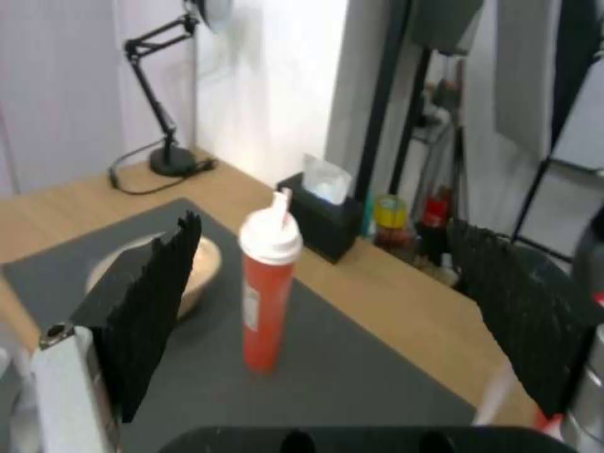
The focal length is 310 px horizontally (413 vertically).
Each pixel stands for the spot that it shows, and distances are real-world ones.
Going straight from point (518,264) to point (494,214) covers 294.8 centimeters.
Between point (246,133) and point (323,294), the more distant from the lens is point (246,133).
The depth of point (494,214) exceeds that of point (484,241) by 248.3 centimeters.
